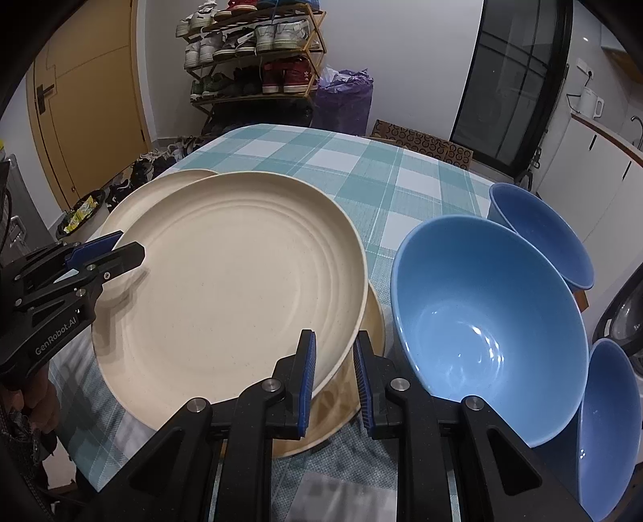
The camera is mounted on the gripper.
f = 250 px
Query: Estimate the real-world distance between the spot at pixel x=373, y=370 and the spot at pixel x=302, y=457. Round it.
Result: About 11cm
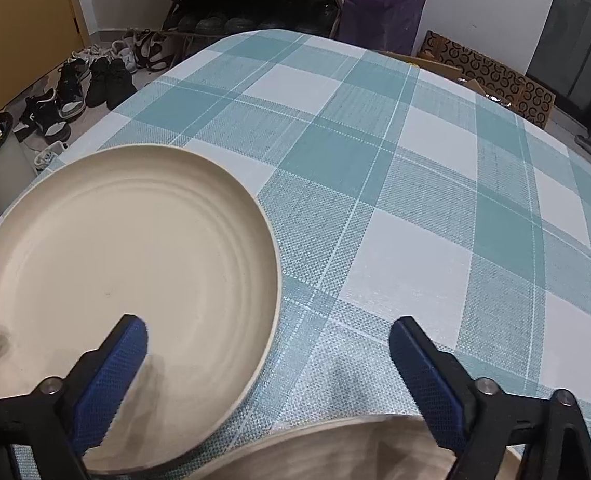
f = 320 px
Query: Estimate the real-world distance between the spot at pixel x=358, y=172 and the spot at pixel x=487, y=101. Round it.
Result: About 25cm
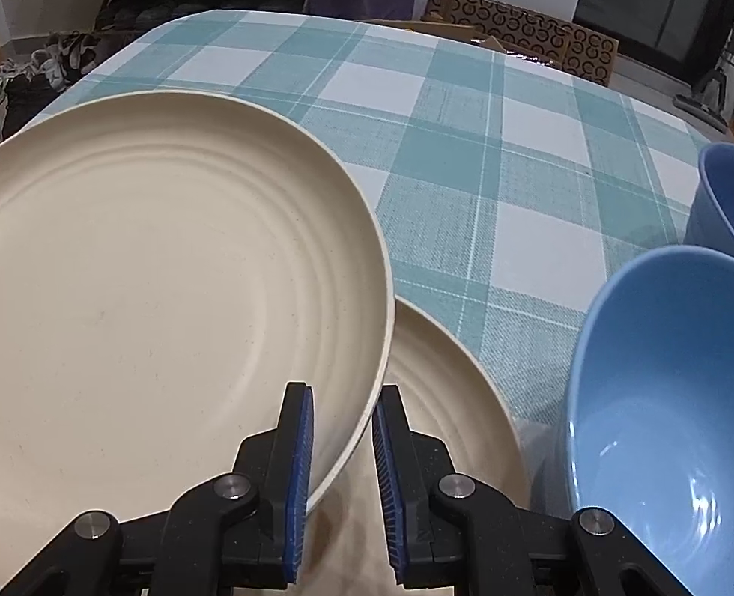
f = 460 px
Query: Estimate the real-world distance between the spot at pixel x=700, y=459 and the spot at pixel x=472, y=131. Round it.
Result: About 28cm
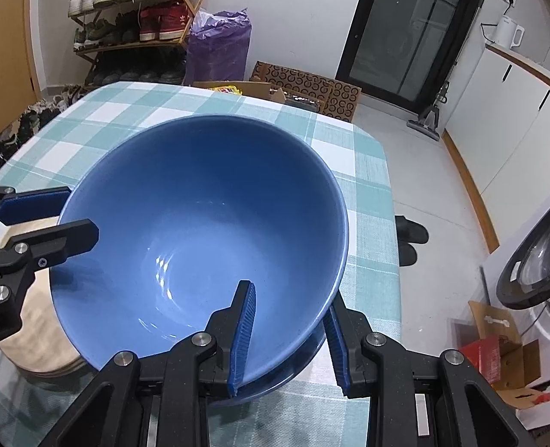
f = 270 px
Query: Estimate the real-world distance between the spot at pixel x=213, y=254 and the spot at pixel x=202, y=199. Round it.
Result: About 4cm
